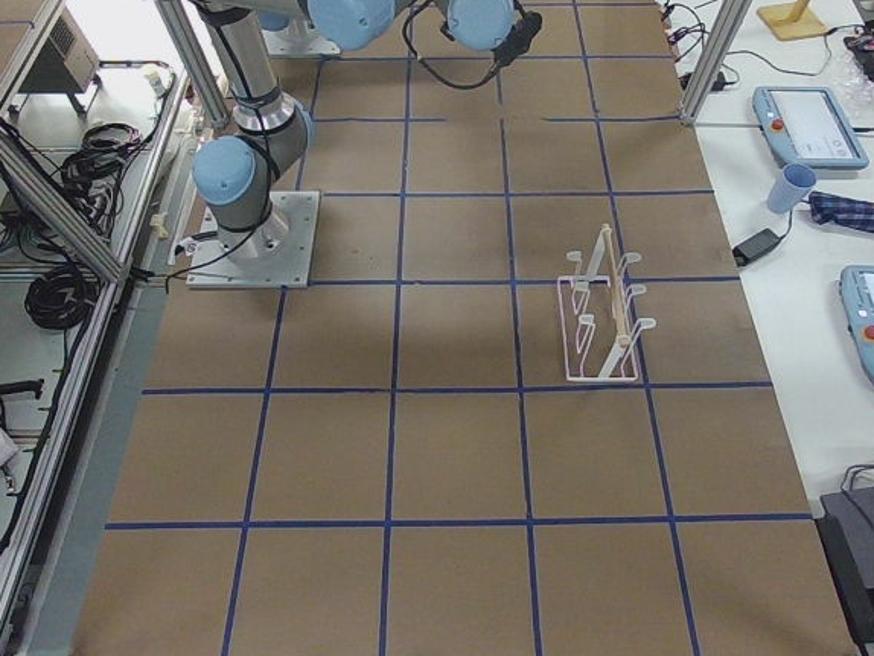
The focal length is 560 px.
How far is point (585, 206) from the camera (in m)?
1.280
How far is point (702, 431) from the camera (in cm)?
101.8
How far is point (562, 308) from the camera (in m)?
1.144
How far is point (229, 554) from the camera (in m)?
0.922
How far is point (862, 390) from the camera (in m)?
1.136
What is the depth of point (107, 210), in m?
2.083
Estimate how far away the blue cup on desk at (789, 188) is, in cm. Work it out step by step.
Real span: about 12.4 cm
Opposite edges: (771, 209), (807, 166)
Span in the image = sqrt((807 - 771)^2 + (209 - 166)^2) = 56 px
Depth = focal length * real span / span in the image = 560 * 12.4 / 56 = 124.0 cm
